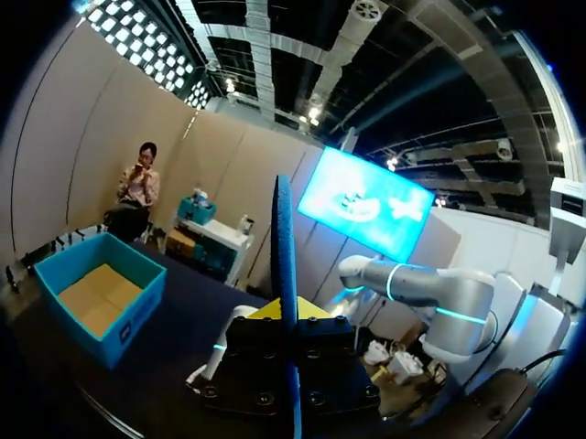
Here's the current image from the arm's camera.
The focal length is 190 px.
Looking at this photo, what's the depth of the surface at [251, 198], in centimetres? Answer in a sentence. The surface at [251, 198] sits 211.8 cm from the camera.
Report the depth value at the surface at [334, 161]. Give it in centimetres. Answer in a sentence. From the viewpoint of this photo, the surface at [334, 161] is 154.2 cm away.
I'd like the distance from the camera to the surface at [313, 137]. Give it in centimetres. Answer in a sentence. The surface at [313, 137] sits 610.0 cm from the camera.
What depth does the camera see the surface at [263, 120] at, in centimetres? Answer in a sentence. The range from the camera to the surface at [263, 120] is 595.6 cm.
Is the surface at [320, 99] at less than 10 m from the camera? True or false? true
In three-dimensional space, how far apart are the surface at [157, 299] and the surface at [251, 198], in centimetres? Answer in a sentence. As the crow flies, the surface at [157, 299] to the surface at [251, 198] is 171.4 cm.
